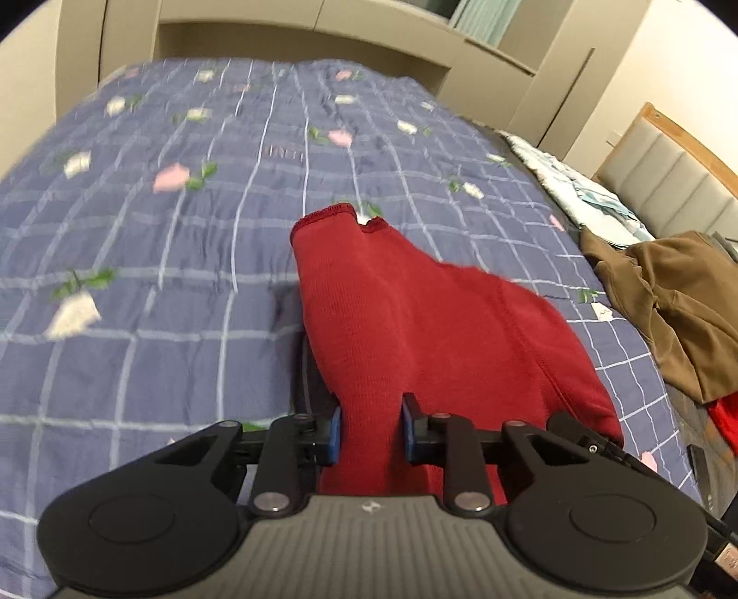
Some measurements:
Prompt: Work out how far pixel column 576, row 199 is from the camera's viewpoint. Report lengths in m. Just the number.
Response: 0.845

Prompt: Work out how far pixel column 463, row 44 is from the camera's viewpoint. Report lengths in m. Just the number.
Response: 1.195

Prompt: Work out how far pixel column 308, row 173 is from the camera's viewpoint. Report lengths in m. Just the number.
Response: 0.412

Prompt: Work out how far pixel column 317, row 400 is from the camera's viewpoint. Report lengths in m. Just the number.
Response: 0.214

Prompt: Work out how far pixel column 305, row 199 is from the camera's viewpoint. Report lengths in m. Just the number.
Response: 0.368

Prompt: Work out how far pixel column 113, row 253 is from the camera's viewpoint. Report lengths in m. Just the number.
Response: 0.231

